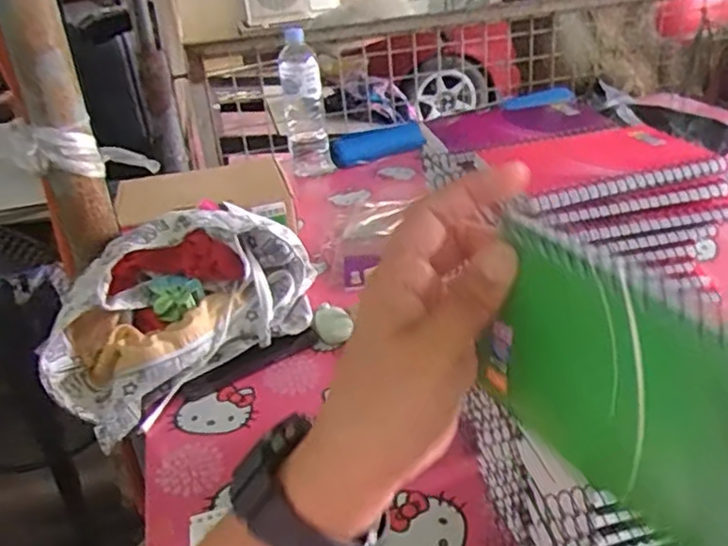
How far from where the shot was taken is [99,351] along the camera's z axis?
707 mm

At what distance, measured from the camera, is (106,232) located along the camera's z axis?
0.789 m

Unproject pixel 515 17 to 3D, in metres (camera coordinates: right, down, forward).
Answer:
(0.326, -0.547, 1.405)

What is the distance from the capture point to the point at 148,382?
0.674m

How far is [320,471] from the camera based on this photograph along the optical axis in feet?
0.821

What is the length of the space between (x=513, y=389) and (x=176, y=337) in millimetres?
498

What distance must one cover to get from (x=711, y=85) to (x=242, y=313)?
4.377 ft

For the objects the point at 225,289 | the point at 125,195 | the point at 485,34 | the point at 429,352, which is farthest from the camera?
the point at 485,34

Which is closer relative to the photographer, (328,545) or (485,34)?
(328,545)

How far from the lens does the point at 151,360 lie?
0.678 meters

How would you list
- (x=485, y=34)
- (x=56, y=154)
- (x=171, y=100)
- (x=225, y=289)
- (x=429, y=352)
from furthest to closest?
(x=485, y=34), (x=171, y=100), (x=225, y=289), (x=56, y=154), (x=429, y=352)

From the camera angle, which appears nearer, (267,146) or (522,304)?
(522,304)

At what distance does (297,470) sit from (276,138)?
1.288 m

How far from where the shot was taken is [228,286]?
77.9 centimetres

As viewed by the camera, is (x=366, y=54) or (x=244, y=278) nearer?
(x=244, y=278)

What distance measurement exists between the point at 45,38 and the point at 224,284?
318 millimetres

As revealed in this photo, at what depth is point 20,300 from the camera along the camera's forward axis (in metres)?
1.089

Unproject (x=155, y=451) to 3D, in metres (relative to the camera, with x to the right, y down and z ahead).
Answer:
(-0.204, 0.175, 0.643)

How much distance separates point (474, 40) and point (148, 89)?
69.6 cm

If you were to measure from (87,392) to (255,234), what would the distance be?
0.801 ft

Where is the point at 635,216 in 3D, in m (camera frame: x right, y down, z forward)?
(0.164, -0.034, 0.397)

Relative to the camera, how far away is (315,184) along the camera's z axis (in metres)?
1.270

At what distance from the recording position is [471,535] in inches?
20.55
